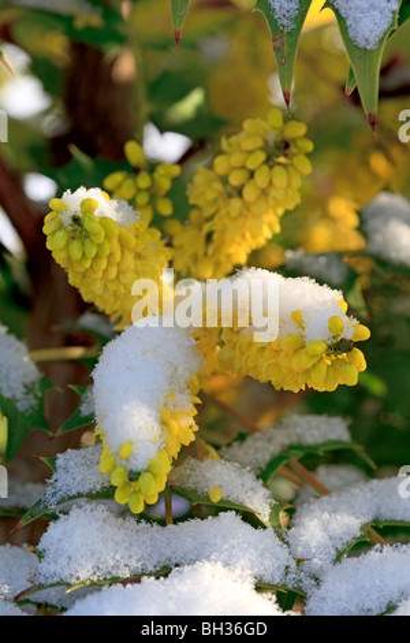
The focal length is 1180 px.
- dist the yellow mahonia flower cluster at pixel (295, 341) to the leaf with snow patch at pixel (89, 584) in cm? Round it. Return JSON.
- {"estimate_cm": 12}
- So how far is the drooping flower raceme at pixel (145, 408) from the holly-like leaf at pixel (220, 505) in cm? Round it. Return JSON.
- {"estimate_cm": 6}
- At what distance from the camera does the drooping flower raceme at pixel (145, 408) appear in cm? Round it. Return JSON.
- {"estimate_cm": 46}
- Quick one: depth of the leaf with snow patch at pixel (89, 584) in cm? Round it. Return JSON.
- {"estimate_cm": 45}
